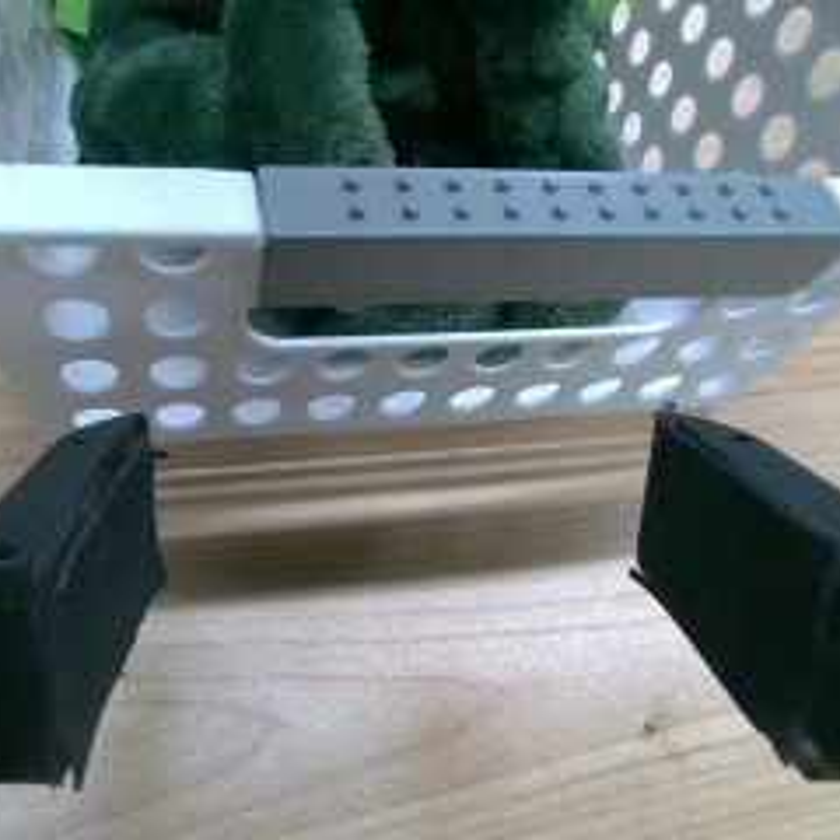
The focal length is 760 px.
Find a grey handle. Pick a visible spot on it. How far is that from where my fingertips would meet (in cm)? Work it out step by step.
Where the fingertips would meet: pixel (387, 470), depth ~ 11.4 cm
Grey handle: pixel (551, 232), depth ~ 9.2 cm
Ahead = object depth - fingertip depth = 9.2 - 11.4 = -2.2 cm
Right of the fingertips ~ 1.8 cm
Down from the fingertips ~ -3.0 cm
Distance = sqrt(ahead**2 + right**2 + down**2) = sqrt((-2.2)**2 + 1.8**2 + (-3.0)**2) = 4.1 cm
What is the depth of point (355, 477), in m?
0.157
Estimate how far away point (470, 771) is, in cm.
13.0
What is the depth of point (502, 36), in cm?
14.1
